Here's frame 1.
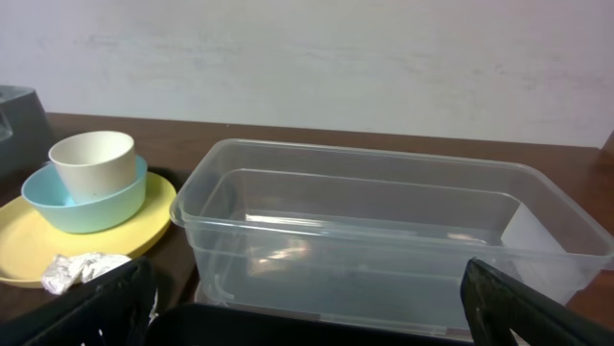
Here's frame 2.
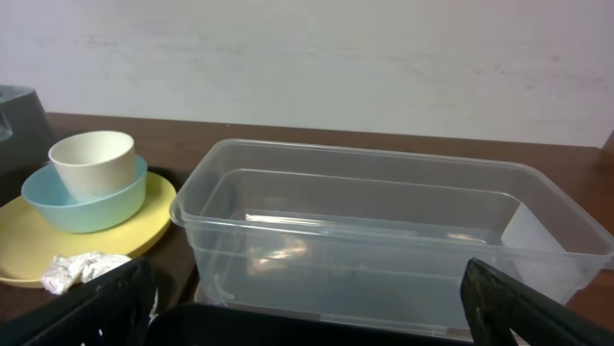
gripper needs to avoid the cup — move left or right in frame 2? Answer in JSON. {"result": "right"}
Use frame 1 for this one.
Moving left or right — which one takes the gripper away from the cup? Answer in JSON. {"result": "right"}
